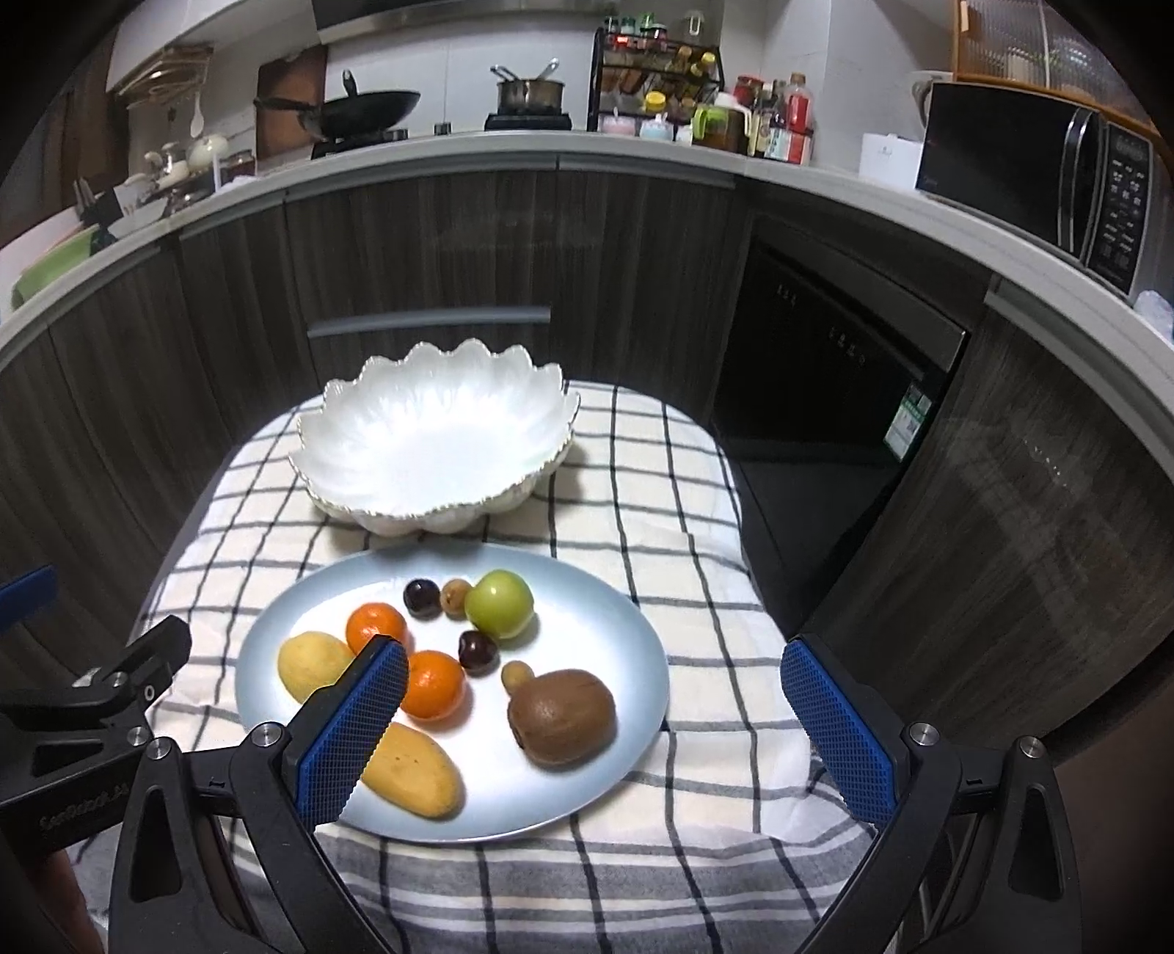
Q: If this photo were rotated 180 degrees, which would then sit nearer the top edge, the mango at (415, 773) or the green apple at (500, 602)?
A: the mango
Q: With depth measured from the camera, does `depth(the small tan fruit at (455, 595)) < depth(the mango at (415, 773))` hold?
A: no
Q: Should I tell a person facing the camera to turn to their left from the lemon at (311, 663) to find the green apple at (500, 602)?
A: yes
